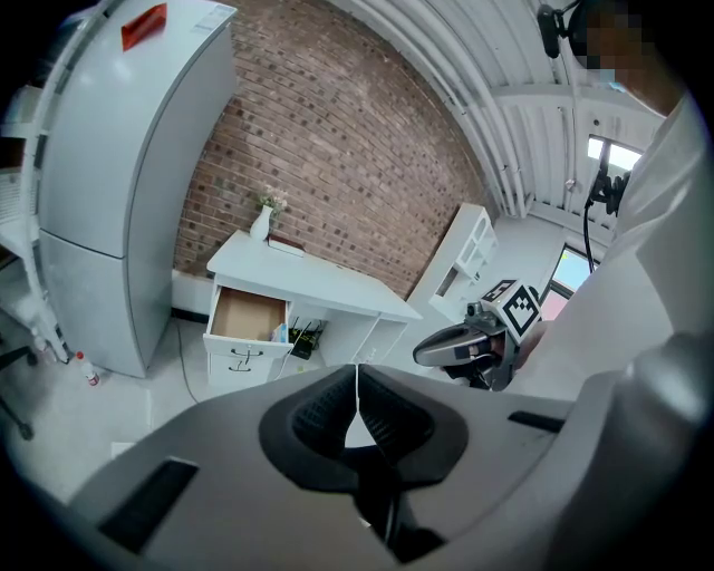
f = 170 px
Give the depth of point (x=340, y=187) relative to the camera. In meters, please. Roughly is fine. 1.2m
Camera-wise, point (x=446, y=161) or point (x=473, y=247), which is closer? Point (x=446, y=161)
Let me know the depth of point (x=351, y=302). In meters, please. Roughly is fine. 0.9m
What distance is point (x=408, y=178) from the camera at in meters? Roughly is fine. 1.4m
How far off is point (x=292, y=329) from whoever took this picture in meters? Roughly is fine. 1.5m
